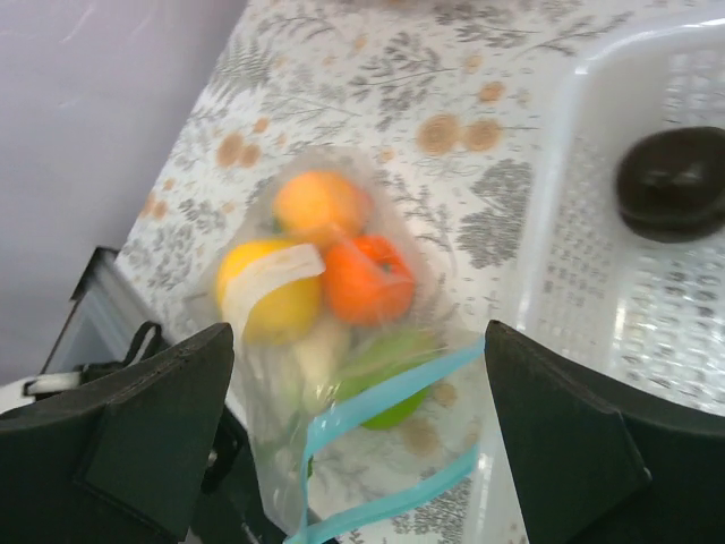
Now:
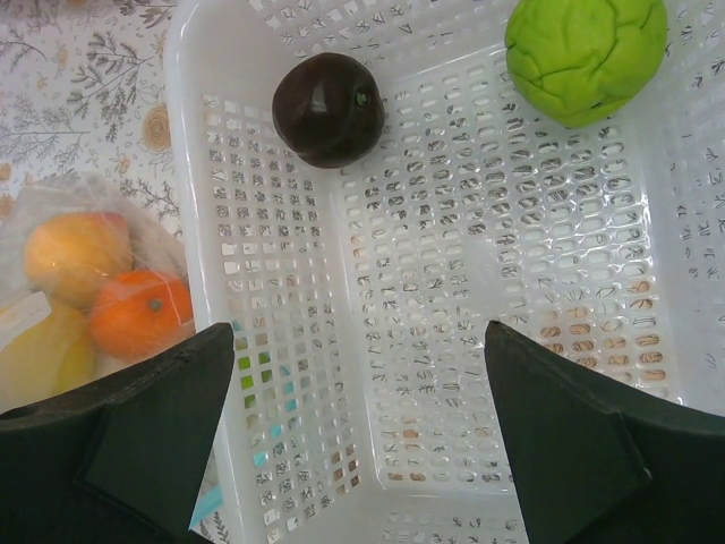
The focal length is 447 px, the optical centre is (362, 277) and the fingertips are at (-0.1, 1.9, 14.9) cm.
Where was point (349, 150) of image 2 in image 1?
[691, 229]
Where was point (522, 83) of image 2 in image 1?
out of view
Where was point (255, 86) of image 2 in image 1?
[613, 136]
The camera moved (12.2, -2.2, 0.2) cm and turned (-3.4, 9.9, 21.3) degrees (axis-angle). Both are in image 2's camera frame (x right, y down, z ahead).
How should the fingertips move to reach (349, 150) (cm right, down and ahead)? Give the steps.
Same point in image 1: (691, 229)
Lens distortion: small
Without the rotation = (691, 229) rotated by (3.4, -9.9, -21.3) degrees = (550, 115)
Disparity in x = 550 - 349 = 201 px
Pixels from centre = 550 - 362 = 188 px
Depth = (focal length · move right - pixels from centre · move ahead) / disparity = (447 · 12.2 - 188 · 0.2) / 201 = (5453.4 - 37.6) / 201 = 5415.8 / 201 = 26.9 cm
Right of the camera = (x - centre x) · depth / focal length = (349 - 362) · 26.9 / 447 = -0.8 cm
Down from the camera = (y - centre y) · depth / focal length = (150 - 277) · 26.9 / 447 = -7.6 cm
Offset = (right, down, depth) - fingertips = (-0.8, -7.6, 26.9) - (-0.1, 1.9, 14.9) = (-0.7, -9.5, 12.0) cm
Would the fingertips close on that exact spot? no
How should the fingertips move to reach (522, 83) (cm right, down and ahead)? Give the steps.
Same point in image 1: out of view, so can't triangulate
Estimated depth ≈ 21.1 cm
Right of the camera = (x - centre x) · depth / focal length = (522 - 362) · 21.1 / 447 = 7.6 cm
Down from the camera = (y - centre y) · depth / focal length = (83 - 277) · 21.1 / 447 = -9.2 cm
Offset = (right, down, depth) - fingertips = (7.6, -9.2, 21.1) - (-0.1, 1.9, 14.9) = (7.7, -11.1, 6.2) cm
Would the fingertips close on that exact spot? no
